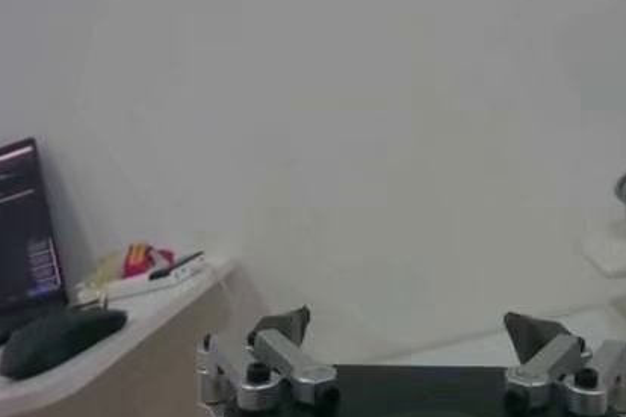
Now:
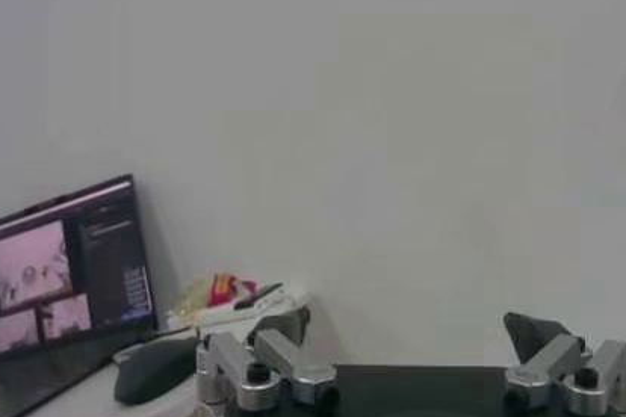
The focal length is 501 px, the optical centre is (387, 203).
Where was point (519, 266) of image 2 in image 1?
[444, 230]
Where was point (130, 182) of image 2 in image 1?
[33, 146]
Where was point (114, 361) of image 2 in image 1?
[10, 337]
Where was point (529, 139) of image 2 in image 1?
[454, 102]
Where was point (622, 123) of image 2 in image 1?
[543, 85]
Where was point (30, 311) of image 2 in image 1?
out of view
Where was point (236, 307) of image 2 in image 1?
[151, 277]
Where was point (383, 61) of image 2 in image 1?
[305, 19]
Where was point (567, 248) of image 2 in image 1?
[491, 211]
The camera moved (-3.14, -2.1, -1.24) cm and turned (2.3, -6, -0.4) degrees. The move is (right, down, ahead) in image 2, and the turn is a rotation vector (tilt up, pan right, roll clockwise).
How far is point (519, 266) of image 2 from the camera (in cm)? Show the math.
Same point in image 1: (444, 230)
Lens distortion: small
Corrected for the turn = (444, 230) rotated by (-2.3, 6, 0.4) degrees = (498, 251)
Shift in x = 498 − 519 = -21 px
Pixels from centre = 498 − 387 = 111 px
Depth = (focal length × move right − pixels from centre × move ahead) ÷ shift = (501 × (-3.14) − 111 × (-1.24)) ÷ (-21) = (-1573.14 − (-137.64)) ÷ (-21) = -1435.5 ÷ (-21) = 68.4 cm
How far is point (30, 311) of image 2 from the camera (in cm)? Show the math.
Same point in image 1: out of view, so can't triangulate
Depth by eye ≈ 82.6 cm
